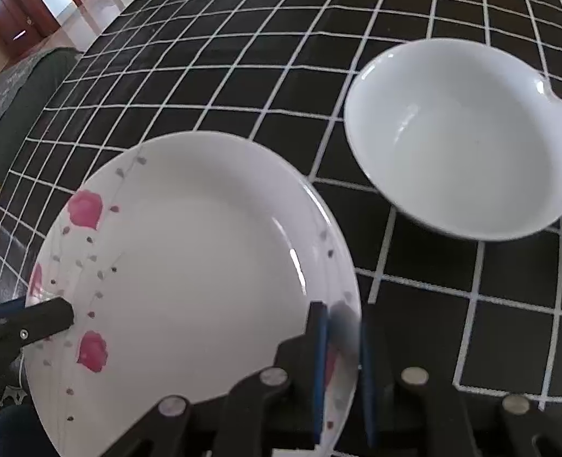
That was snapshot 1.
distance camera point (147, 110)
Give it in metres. 0.251
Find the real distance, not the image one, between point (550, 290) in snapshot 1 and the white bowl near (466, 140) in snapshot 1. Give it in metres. 0.089
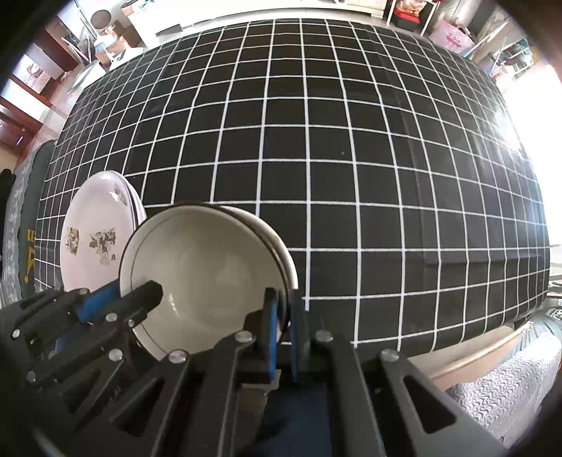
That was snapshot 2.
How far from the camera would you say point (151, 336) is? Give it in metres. 0.114
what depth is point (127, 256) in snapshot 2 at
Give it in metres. 0.108
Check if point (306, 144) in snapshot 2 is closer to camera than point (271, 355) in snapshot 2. Nope
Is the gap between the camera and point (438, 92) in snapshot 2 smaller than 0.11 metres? Nope
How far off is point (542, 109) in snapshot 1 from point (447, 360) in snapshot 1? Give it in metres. 0.130
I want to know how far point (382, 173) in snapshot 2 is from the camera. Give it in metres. 0.204
